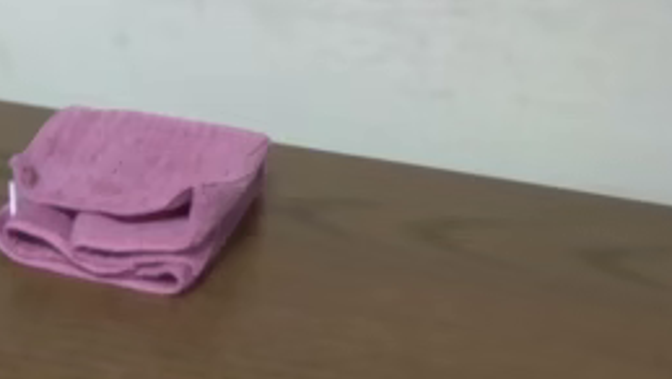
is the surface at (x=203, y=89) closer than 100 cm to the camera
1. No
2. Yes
2
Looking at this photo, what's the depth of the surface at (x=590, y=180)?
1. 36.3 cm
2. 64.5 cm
2
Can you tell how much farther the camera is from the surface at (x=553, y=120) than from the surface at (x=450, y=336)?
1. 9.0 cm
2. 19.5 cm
2
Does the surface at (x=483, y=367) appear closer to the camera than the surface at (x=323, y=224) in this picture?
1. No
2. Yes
2
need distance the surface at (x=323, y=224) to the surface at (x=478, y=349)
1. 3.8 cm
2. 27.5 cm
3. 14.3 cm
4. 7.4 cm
3
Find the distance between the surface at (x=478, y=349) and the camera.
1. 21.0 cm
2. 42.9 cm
2
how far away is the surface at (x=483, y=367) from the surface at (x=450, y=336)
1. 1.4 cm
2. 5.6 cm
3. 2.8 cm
3
